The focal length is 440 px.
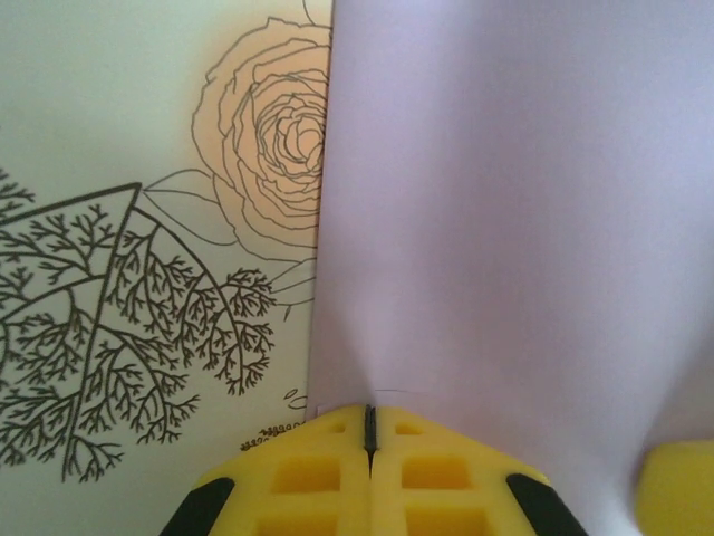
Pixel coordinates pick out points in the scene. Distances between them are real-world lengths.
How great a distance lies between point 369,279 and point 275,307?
1.9 cm

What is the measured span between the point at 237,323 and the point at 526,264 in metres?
0.063

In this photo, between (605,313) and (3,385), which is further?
(605,313)

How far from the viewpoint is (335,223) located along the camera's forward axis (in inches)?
3.18

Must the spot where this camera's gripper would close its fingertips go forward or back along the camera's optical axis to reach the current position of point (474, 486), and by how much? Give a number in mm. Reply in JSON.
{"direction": "back", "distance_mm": 32}

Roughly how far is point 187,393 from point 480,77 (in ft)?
0.263

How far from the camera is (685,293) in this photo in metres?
0.111

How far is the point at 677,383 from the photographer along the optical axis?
11.4 centimetres

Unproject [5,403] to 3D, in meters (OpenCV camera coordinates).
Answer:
(-0.052, 0.020, 0.063)

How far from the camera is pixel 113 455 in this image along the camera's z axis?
7.1 centimetres

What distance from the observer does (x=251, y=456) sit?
70mm

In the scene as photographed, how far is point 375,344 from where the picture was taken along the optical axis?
3.46 inches

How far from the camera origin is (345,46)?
0.249 ft

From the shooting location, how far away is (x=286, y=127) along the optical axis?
74 millimetres

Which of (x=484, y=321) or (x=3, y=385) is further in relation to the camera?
(x=484, y=321)

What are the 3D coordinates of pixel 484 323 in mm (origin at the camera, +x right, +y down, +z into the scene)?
(27, 12, 96)

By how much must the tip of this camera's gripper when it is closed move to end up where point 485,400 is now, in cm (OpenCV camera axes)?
(2.7, -0.4, 0.6)

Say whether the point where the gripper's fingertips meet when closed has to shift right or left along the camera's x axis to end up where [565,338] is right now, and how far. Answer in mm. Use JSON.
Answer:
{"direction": "right", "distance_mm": 47}

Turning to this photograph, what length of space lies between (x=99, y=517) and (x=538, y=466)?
9.6 cm

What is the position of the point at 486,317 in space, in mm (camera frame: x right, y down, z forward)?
(28, 11, 96)

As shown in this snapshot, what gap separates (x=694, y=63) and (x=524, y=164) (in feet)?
0.163

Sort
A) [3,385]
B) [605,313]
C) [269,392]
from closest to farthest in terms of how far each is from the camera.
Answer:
[3,385], [269,392], [605,313]

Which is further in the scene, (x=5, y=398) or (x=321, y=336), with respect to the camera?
(x=321, y=336)

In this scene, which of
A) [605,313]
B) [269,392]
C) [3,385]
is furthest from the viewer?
[605,313]

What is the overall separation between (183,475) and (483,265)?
71 millimetres

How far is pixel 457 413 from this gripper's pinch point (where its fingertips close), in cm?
2.1

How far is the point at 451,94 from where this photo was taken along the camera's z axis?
83mm
